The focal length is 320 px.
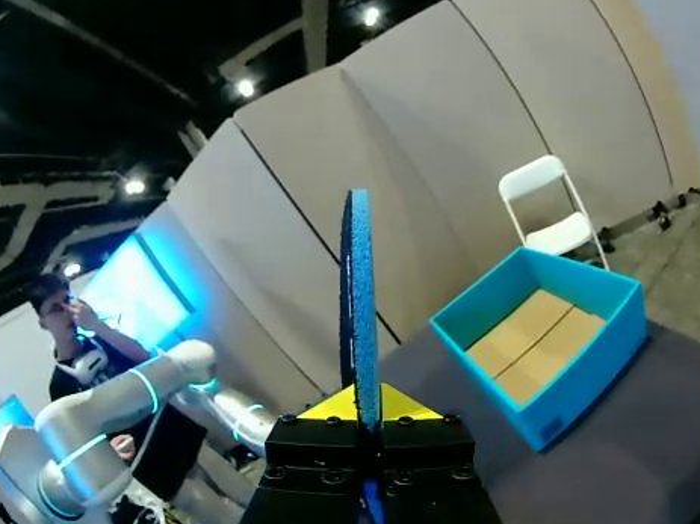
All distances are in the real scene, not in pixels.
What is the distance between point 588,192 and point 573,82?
71.4 centimetres

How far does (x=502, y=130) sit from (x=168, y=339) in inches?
96.97

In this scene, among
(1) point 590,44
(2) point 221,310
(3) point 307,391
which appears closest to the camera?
(1) point 590,44

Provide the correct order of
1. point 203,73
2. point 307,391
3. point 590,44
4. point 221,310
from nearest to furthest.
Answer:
point 590,44 < point 221,310 < point 307,391 < point 203,73

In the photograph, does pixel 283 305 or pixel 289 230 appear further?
pixel 283 305

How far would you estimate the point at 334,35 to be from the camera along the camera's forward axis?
14.409 feet

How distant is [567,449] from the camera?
354 millimetres

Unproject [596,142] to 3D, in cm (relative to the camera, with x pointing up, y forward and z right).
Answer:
(74.6, 140.9, 148.1)

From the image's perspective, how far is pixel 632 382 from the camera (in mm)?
348

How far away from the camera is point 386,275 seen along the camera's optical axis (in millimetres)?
1743

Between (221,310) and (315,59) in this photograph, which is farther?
(315,59)

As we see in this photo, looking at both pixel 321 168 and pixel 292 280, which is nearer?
pixel 321 168

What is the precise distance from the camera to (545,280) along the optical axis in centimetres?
67.2

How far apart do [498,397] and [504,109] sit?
5.544 ft

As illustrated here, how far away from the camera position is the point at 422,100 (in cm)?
164.6

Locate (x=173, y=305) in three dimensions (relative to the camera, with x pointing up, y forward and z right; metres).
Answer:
(-0.270, 1.790, -1.127)

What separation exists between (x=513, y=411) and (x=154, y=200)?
6.54 m

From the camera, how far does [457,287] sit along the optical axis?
6.366ft

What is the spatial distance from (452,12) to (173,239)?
7.270ft

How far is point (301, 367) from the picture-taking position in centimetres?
214.7

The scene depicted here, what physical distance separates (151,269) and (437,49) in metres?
2.16

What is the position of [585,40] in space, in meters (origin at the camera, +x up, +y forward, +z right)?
(1.318, 1.116, 1.331)

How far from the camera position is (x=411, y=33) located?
1.48 m
